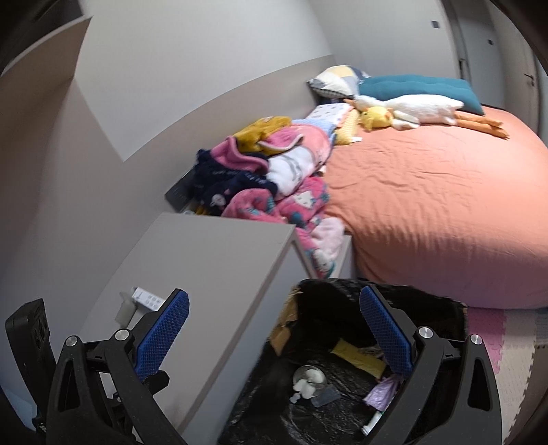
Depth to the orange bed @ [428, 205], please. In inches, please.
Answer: 23.5 in
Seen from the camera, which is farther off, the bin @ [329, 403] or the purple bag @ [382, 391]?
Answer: the bin
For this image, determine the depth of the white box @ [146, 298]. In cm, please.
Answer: 32.7 cm
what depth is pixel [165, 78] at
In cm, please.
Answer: 53.0 cm
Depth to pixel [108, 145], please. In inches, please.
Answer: 17.1 in
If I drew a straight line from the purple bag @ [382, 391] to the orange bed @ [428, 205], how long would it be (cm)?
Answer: 61.1 cm
